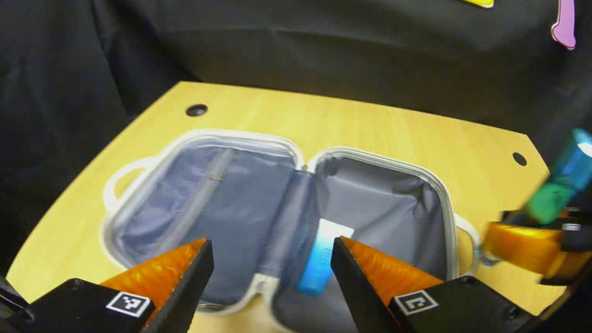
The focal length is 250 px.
Compare the depth of point (117, 237) and point (102, 29). Which is farther? Reply in plain English.
Point (102, 29) is farther.
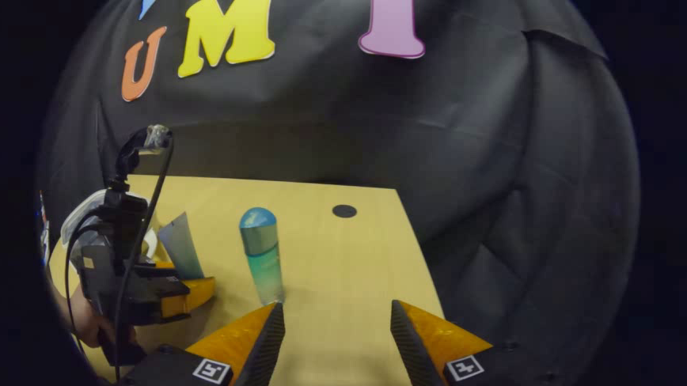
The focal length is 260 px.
Compare the depth of point (222, 153) and point (366, 73). Which is farther? Reply in plain English.
Point (222, 153) is farther.
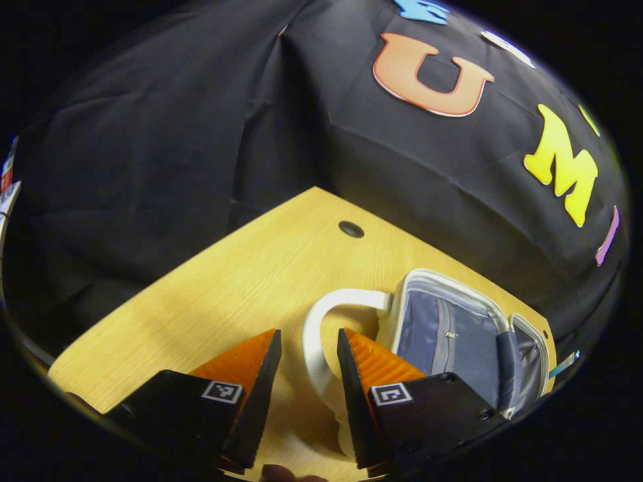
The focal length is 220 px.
Compare the depth of point (325, 207) and point (380, 371). Which is farther? Reply in plain English.
Point (325, 207) is farther.
